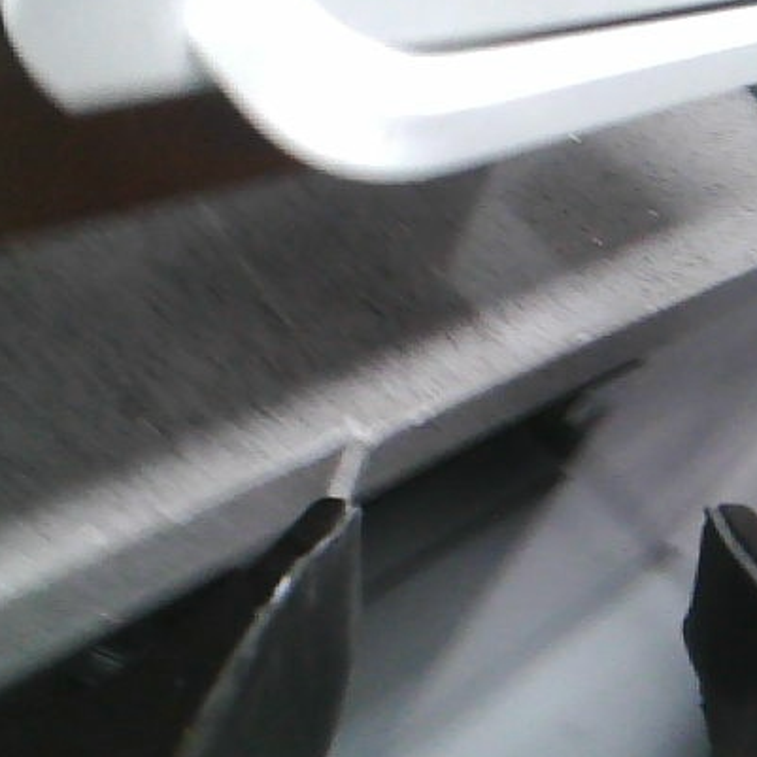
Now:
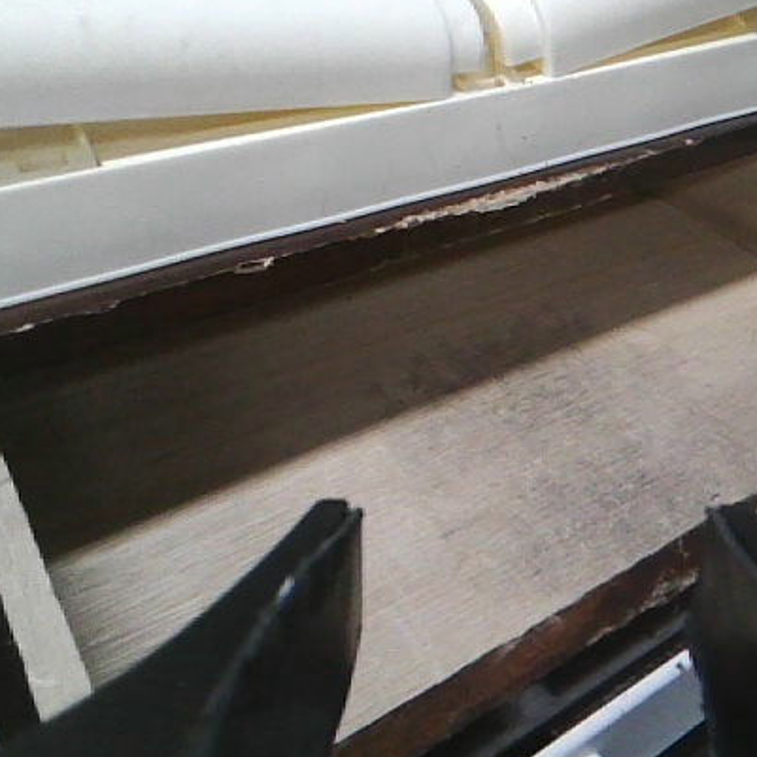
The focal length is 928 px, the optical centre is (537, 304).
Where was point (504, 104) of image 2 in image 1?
out of view
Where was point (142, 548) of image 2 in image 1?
out of view
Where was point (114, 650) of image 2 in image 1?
out of view
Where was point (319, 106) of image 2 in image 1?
out of view
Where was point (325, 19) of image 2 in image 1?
out of view
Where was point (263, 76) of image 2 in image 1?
out of view
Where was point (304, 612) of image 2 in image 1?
on the gripper
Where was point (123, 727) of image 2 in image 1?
on the gripper
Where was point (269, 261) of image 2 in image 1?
out of view
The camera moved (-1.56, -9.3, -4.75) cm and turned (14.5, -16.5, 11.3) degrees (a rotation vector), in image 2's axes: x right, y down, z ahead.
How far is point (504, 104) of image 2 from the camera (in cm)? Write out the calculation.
Match in image 1: out of view, so can't triangulate
Estimated depth ≈ 26.8 cm
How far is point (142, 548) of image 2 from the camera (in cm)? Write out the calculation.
Match in image 1: out of view, so can't triangulate
Estimated depth ≈ 27.0 cm
